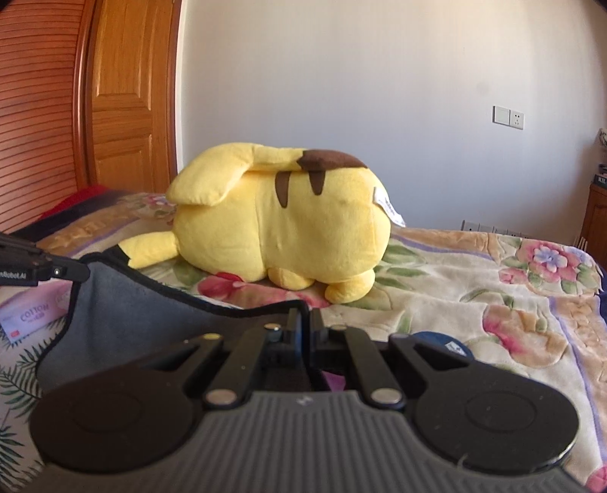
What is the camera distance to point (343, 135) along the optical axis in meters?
1.320

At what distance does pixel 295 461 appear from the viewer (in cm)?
3.8

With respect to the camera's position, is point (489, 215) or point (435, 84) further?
point (489, 215)

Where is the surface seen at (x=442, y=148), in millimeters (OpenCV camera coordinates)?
(650, -480, 1161)

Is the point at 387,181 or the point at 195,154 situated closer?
the point at 387,181

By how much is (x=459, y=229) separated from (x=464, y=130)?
496 millimetres

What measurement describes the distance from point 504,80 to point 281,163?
50.33 inches

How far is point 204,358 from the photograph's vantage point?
71mm

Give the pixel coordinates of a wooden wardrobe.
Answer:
(95, 94)

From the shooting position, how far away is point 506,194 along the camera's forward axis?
1.107m

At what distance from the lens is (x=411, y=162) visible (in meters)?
1.250

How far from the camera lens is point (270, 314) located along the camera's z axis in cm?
15.3

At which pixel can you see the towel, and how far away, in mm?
(125,318), 189 mm

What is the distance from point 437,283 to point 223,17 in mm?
1831

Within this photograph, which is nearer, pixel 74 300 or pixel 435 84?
pixel 74 300

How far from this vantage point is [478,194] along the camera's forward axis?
1169 mm

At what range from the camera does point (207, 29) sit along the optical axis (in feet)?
4.235

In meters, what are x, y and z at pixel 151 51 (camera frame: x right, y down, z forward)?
(-0.943, -1.216, 1.206)

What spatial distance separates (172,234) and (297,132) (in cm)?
112.0
